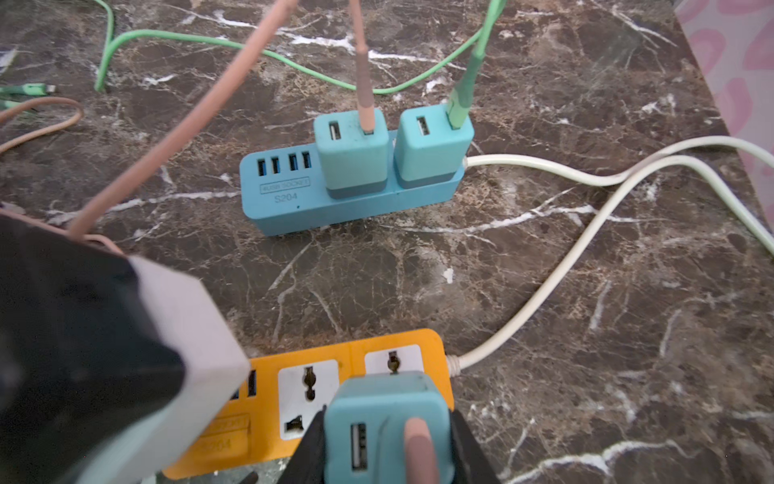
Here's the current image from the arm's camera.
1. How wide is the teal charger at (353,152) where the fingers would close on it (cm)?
The teal charger at (353,152) has a width of 3.8 cm.
